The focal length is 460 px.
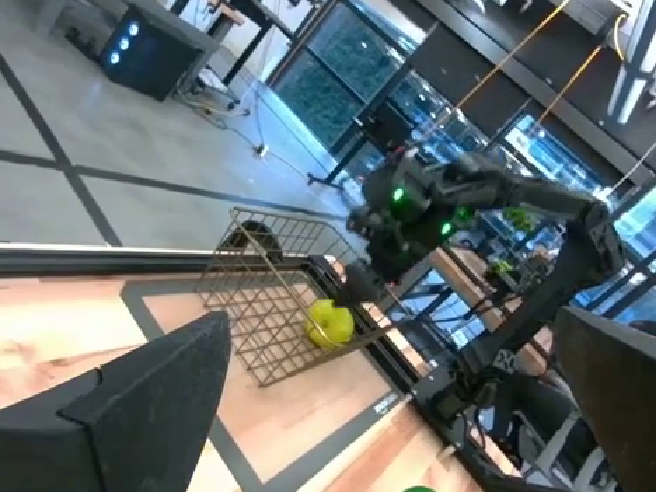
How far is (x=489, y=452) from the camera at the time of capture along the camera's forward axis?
2.825ft

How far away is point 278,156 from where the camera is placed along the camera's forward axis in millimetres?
4552

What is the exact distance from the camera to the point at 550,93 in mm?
3993

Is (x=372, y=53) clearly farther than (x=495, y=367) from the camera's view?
Yes

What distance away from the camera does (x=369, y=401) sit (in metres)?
0.705

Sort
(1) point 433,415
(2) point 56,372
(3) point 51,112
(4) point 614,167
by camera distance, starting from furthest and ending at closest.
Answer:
(4) point 614,167, (3) point 51,112, (1) point 433,415, (2) point 56,372

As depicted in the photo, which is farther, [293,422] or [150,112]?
[150,112]

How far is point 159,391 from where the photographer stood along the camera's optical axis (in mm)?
76

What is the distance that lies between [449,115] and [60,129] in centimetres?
324.2

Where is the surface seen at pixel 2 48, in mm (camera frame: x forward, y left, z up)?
(2480, 1720, 1045)

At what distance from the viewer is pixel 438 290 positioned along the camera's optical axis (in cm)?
298.6

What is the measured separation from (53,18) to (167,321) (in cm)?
360.1

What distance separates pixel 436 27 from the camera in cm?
429.2

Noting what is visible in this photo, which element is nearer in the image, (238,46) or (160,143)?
(160,143)

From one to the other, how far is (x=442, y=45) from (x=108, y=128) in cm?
310.2

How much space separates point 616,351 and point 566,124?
4.552 m

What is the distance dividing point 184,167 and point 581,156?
334.9 centimetres

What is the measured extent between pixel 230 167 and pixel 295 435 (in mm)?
3143

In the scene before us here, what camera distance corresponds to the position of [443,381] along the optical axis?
883 millimetres

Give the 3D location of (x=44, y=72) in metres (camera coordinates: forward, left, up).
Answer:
(2.599, 1.577, 0.968)

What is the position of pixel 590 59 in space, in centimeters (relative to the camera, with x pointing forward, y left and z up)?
(388.1, -232.1, 164.7)

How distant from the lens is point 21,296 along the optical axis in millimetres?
428

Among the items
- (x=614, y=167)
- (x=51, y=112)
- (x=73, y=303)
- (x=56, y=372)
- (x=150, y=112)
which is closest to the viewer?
(x=56, y=372)
